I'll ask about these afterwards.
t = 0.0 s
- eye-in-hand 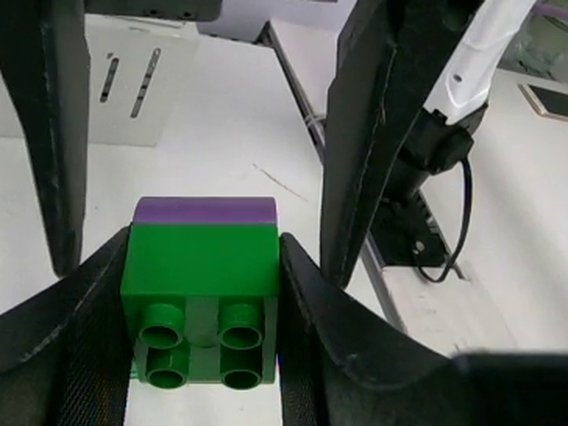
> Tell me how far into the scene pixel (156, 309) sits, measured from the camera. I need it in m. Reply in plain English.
Estimated at 0.118 m.
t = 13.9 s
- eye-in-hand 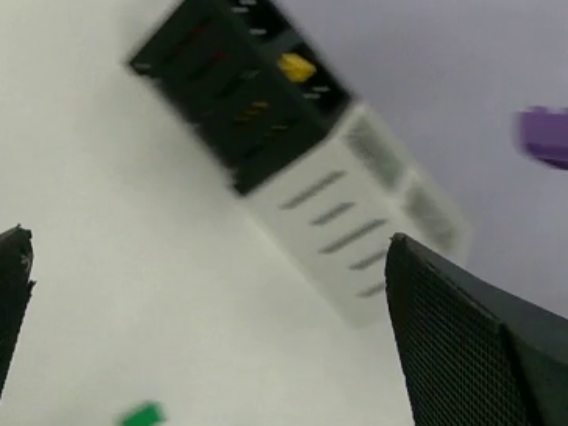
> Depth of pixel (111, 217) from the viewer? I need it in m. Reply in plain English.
I'd say 0.512 m.
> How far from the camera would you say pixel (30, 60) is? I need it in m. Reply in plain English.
About 0.527 m from the camera.
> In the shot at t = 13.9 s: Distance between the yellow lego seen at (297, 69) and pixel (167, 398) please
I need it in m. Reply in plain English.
Approximately 0.343 m.
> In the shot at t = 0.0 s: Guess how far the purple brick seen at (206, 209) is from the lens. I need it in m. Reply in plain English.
That's 0.135 m.
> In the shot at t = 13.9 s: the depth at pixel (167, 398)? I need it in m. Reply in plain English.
0.471 m.
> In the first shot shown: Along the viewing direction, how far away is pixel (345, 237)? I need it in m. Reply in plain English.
It's 0.156 m away.
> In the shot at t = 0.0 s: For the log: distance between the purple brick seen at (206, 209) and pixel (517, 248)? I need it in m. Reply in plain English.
Straight line: 0.648 m.
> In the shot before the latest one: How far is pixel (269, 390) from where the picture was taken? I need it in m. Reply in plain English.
Roughly 0.458 m from the viewpoint.
